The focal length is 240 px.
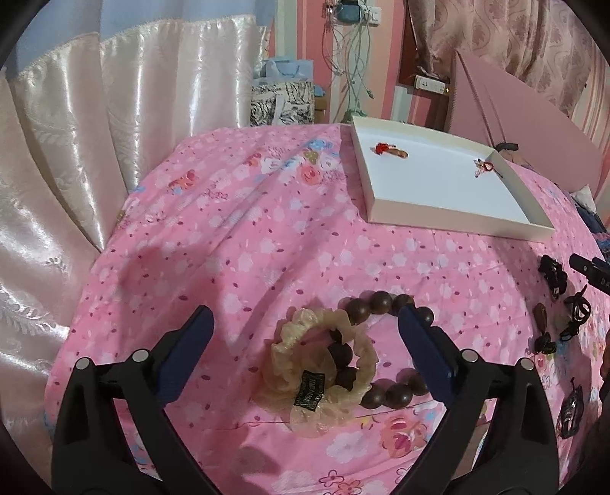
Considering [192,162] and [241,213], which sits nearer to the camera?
[241,213]

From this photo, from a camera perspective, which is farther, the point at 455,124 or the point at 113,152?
the point at 455,124

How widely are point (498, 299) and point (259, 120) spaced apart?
65.5 cm

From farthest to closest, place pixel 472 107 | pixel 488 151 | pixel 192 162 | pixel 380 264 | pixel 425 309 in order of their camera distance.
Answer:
pixel 472 107 > pixel 488 151 > pixel 192 162 > pixel 380 264 > pixel 425 309

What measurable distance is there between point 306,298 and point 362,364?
6.9 cm

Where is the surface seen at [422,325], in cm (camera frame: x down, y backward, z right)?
(3.4, -8.5, 4.8)

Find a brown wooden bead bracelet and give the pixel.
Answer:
(381, 305)

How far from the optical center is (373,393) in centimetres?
12.6

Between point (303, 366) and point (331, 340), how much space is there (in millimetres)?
29

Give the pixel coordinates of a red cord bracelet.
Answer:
[484,165]

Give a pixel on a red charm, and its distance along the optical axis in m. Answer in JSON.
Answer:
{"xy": [389, 149], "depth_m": 0.346}

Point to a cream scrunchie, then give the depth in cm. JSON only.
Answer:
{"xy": [305, 366], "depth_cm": 14.1}

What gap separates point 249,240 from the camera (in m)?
0.202

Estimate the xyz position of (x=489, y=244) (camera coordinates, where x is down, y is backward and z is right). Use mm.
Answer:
(2, -230, 231)

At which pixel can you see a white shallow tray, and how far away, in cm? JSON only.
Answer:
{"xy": [450, 219], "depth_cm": 22.6}

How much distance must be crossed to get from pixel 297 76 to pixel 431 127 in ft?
2.313

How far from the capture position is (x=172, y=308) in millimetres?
146

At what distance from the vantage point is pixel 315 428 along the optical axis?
0.120 m

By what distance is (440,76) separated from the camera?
2.467ft

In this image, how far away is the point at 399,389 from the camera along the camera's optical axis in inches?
5.01

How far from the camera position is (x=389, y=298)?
0.569ft

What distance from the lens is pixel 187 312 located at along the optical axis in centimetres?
15.1
